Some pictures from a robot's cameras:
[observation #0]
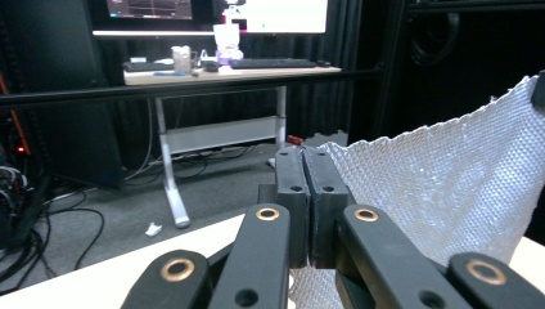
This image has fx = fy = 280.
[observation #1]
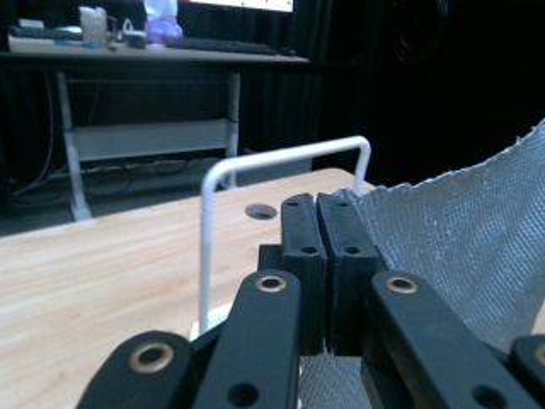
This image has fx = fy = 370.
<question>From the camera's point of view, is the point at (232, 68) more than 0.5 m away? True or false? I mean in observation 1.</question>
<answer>true</answer>
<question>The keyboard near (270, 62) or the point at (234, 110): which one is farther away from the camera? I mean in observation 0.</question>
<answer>the point at (234, 110)</answer>
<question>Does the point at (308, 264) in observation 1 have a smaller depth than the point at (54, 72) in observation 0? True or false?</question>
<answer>true</answer>
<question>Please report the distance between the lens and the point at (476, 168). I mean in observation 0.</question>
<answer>0.18 m</answer>
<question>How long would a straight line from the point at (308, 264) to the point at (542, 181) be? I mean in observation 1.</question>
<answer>0.19 m</answer>
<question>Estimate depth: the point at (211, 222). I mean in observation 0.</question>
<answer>1.43 m</answer>
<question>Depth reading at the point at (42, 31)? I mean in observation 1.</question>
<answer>1.22 m</answer>
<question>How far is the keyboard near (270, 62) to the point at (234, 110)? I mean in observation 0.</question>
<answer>0.69 m</answer>
